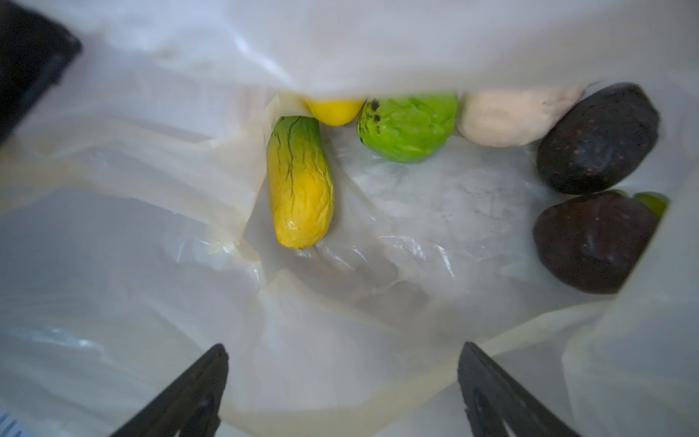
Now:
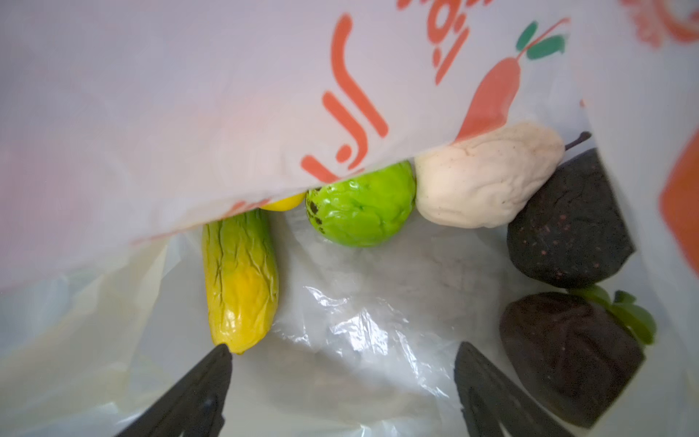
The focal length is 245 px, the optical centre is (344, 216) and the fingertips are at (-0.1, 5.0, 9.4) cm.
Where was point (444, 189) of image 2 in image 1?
[492, 93]
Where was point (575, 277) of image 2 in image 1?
[603, 171]
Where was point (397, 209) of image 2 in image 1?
[445, 115]
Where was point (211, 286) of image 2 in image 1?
[283, 181]
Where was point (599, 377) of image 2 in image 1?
[629, 238]
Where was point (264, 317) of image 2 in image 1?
[325, 216]
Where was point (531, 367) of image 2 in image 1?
[567, 245]
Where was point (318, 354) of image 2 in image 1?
[359, 269]
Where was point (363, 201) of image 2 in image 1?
[420, 99]
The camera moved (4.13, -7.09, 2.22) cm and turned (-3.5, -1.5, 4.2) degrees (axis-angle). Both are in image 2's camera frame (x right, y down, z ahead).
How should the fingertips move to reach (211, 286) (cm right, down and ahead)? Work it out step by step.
Match in image 1: (283, 181)
Lens distortion: small
Without the rotation = (283, 181) rotated by (3.5, 1.5, -4.2) degrees = (286, 170)
Disparity in y = 170 − 286 = -116 px
Pixels from centre = 170 − 216 = -46 px
Depth = (focal length × move down − pixels from centre × move ahead) / disparity = (245 × (-7.09) − (-46) × 2.22) / (-116) = (-1737.05 − (-102.12)) / (-116) = -1634.93 / (-116) = 14.1 cm
Right of the camera ≈ -7.7 cm
Down from the camera ≈ 3.8 cm
Offset = (right, down, depth) − fingertips = (-7.7, 3.8, 14.1) − (-0.1, 5.0, 9.4) = (-7.6, -1.2, 4.7) cm
Is that point where the fingertips would close? no
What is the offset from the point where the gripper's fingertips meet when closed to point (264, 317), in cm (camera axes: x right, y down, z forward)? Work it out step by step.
Match in image 1: (325, 216)
Lens distortion: small
Without the rotation = (325, 216) rotated by (3.5, 1.5, -4.2) degrees = (331, 202)
Disparity in y = 202 − 317 = -115 px
Pixels from centre = 202 − 216 = -14 px
Depth = (focal length × move down − pixels from centre × move ahead) / disparity = (245 × (-7.09) − (-14) × 2.22) / (-115) = (-1737.05 − (-31.08)) / (-115) = -1705.97 / (-115) = 14.8 cm
Right of the camera ≈ -4.9 cm
Down from the camera ≈ 5.8 cm
Offset = (right, down, depth) − fingertips = (-4.9, 5.8, 14.8) − (-0.1, 5.0, 9.4) = (-4.8, 0.8, 5.4) cm
Is that point where the fingertips would close? no
